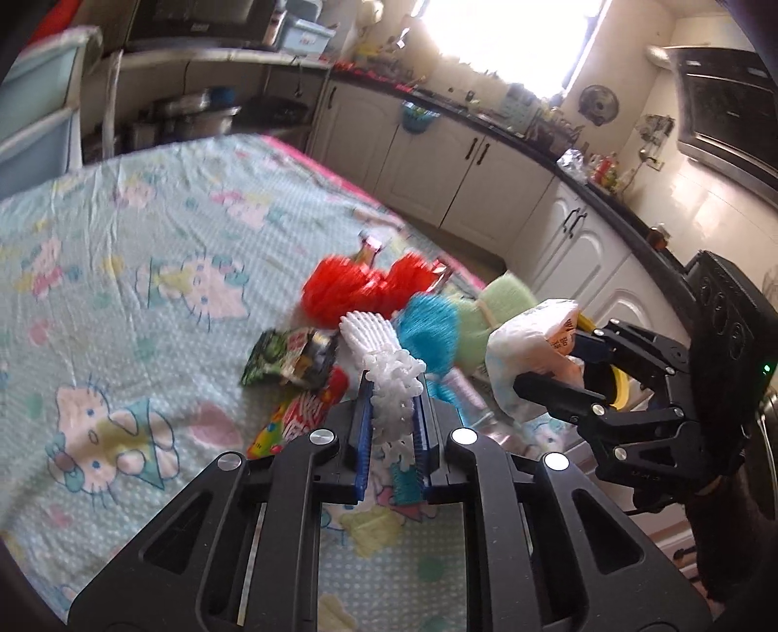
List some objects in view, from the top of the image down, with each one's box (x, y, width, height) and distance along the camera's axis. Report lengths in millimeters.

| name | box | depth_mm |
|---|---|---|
| metal pot | [152, 90, 59, 30] | 642 |
| blue plastic basket | [402, 102, 38, 32] | 1186 |
| metal pot | [175, 106, 66, 35] | 665 |
| red plastic string bundle | [301, 253, 137, 76] | 249 |
| light green cloth | [452, 272, 86, 103] | 296 |
| blue mesh scrubber | [396, 293, 63, 83] | 232 |
| green snack wrapper | [241, 327, 96, 62] | 193 |
| colorful candy wrapper | [247, 367, 101, 92] | 172 |
| blue mesh scrubber | [390, 463, 33, 43] | 182 |

